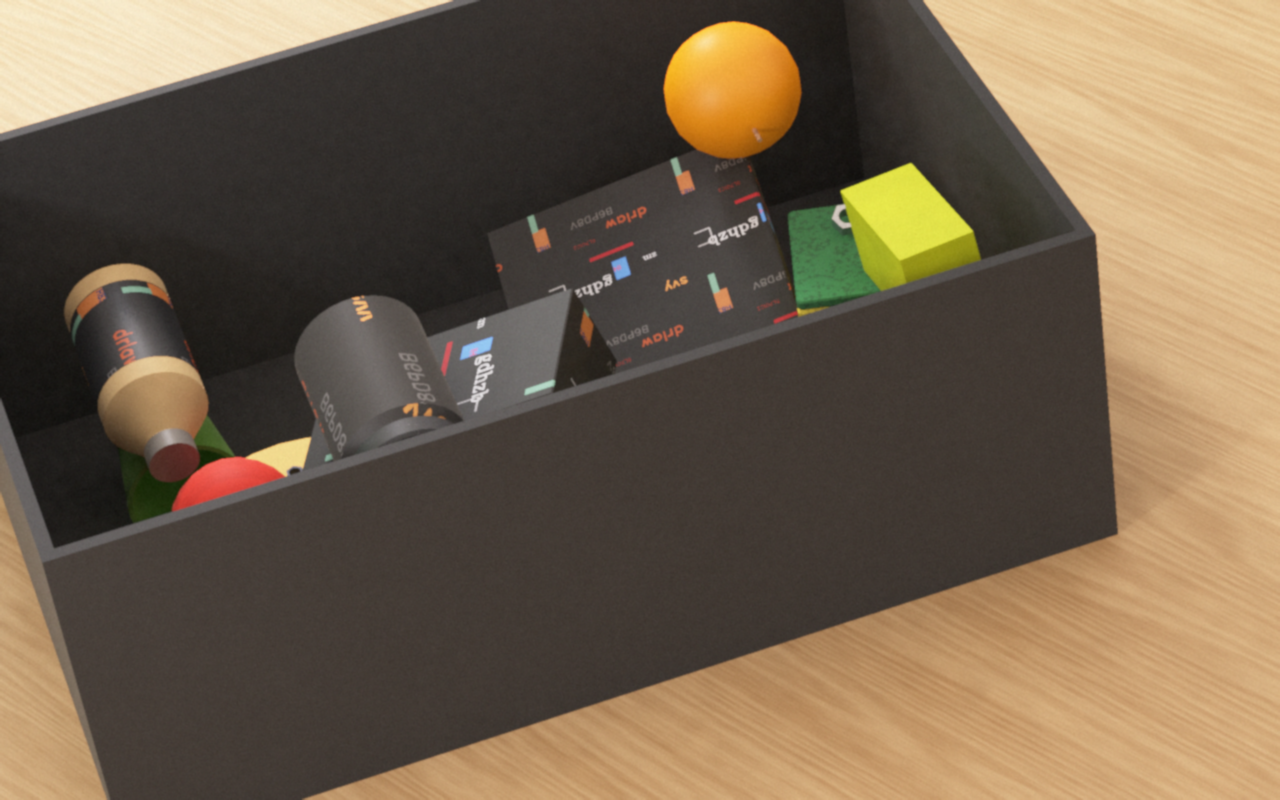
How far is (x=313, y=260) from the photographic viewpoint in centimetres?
266.5

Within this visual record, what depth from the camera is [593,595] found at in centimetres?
237.0

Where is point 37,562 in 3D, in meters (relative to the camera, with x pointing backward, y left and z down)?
(-2.314, 0.328, 0.088)

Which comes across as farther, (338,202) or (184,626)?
(338,202)

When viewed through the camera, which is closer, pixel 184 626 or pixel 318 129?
pixel 184 626

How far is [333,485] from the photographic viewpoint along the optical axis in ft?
7.434

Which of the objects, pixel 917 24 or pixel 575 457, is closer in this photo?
pixel 575 457

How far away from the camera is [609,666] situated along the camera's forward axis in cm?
240.5

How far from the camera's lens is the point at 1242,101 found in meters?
2.786

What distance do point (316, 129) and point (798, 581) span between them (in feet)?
1.442

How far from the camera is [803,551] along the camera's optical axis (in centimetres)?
240.2

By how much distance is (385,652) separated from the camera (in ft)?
7.695

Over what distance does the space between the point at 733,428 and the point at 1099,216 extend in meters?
0.467

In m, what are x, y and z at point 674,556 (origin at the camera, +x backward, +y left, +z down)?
(-2.373, -0.019, 0.087)

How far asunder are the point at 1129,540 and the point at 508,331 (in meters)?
0.381

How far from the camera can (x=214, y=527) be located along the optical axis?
225.6cm

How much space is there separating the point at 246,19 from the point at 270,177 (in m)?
0.418

